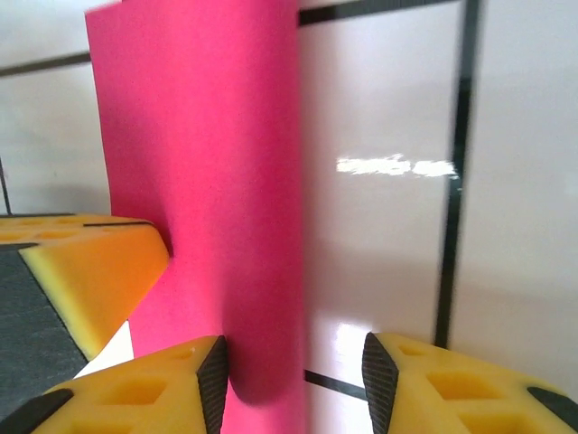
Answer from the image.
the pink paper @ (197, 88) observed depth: 3.9 inches
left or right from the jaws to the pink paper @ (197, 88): left
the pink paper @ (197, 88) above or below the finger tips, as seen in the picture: above
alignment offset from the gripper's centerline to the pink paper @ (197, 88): 1.1 inches left and 2.4 inches up
